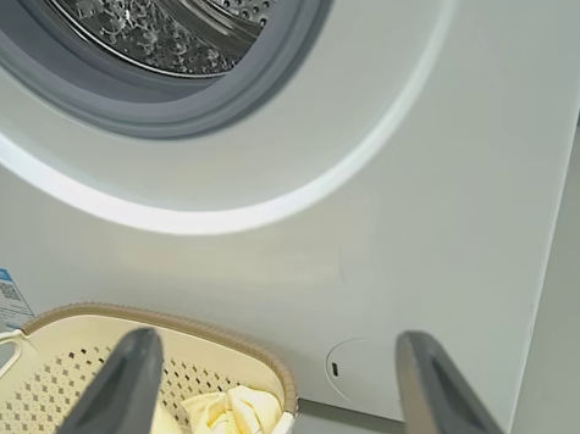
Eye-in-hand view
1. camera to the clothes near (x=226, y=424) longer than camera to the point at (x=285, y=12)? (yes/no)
Yes
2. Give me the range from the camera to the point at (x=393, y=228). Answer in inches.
15.6 in
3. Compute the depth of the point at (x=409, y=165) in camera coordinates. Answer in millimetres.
365 mm
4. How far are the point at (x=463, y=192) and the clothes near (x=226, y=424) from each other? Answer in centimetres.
25.5 cm
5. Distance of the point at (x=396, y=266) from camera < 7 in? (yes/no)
No
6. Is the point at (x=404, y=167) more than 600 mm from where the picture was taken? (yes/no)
No
